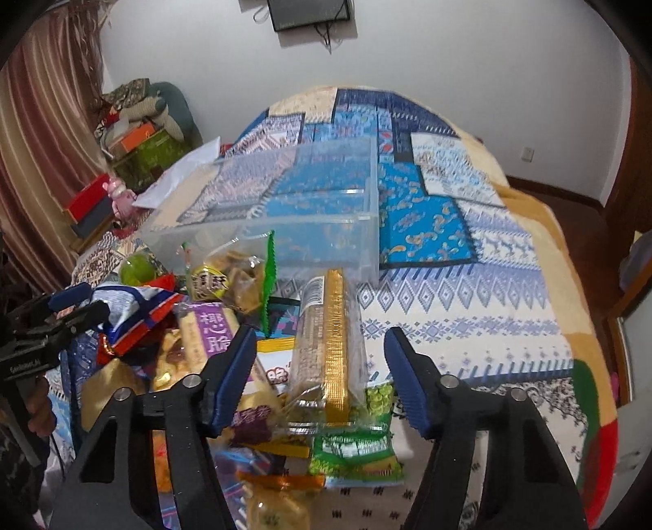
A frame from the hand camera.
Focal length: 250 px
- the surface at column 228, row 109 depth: 129.1 cm
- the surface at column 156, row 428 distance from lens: 5.9 cm
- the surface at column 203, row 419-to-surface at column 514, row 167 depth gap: 105.5 cm
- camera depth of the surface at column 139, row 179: 125.1 cm
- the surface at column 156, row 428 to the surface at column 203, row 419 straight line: 2.2 cm
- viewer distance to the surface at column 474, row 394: 6.5 cm
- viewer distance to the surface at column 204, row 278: 18.4 cm
